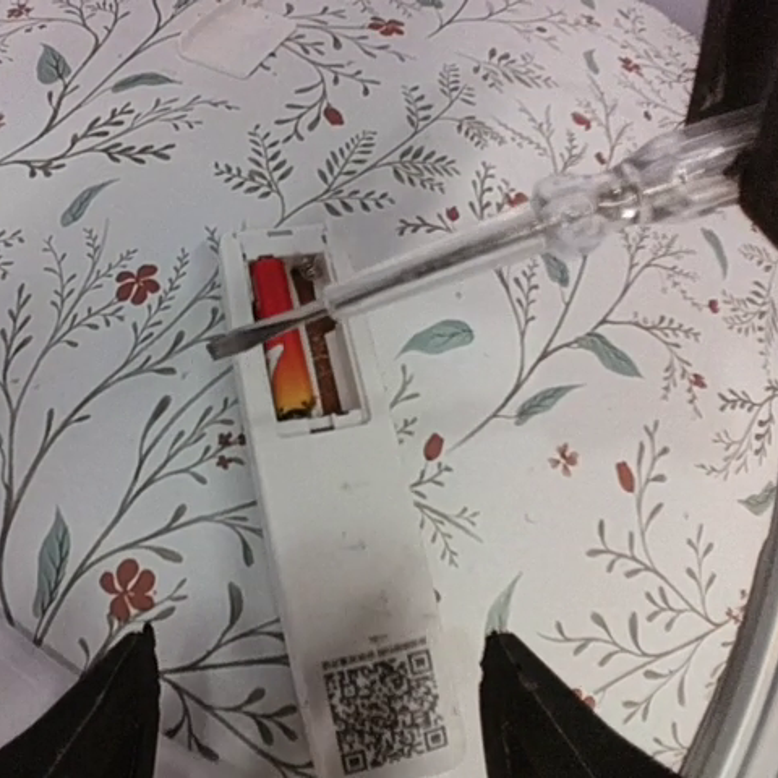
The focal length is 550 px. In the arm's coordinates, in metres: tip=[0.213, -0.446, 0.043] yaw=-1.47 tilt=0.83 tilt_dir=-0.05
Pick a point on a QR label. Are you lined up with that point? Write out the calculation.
QR label: pixel (381, 692)
Where the gripper would land if lowered straight down: (306, 651)
Error right in the image ≈ 0.017 m
Error up in the image ≈ -0.011 m
Image right, in the arm's axes = (cos(yaw), sin(yaw)) = (cos(-1.47), sin(-1.47)) = (0.101, -0.995)
Image up, in the arm's axes = (-sin(yaw), cos(yaw)) = (0.995, 0.101)
Move = error right × image right + error up × image up = 0.017 × (0.101, -0.995) + (-0.011) × (0.995, 0.101) = (-0.009, -0.018) m
New position = tip + move = (0.213, -0.446) + (-0.009, -0.018) = (0.204, -0.464) m
Length of the move = √((-0.009)² + (-0.018)²) = 0.02012 m
Lined up (within 0.02 m)? 0.02012 ≥ 0.02, so no
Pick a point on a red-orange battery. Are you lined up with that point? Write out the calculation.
Red-orange battery: pixel (287, 371)
Where the gripper would land if lowered straight down: (306, 651)
Error right in the image ≈ -0.004 m
Error up in the image ≈ 0.066 m
Image right, in the arm's axes = (cos(yaw), sin(yaw)) = (cos(-1.47), sin(-1.47)) = (0.101, -0.995)
Image up, in the arm's axes = (-sin(yaw), cos(yaw)) = (0.995, 0.101)
Move = error right × image right + error up × image up = -0.004 × (0.101, -0.995) + 0.066 × (0.995, 0.101) = (0.065, 0.011) m
New position = tip + move = (0.213, -0.446) + (0.065, 0.011) = (0.278, -0.435) m
Length of the move = √(0.065² + 0.011²) = 0.066 m
Lined up (within 0.02 m)? 0.066 ≥ 0.02, so no
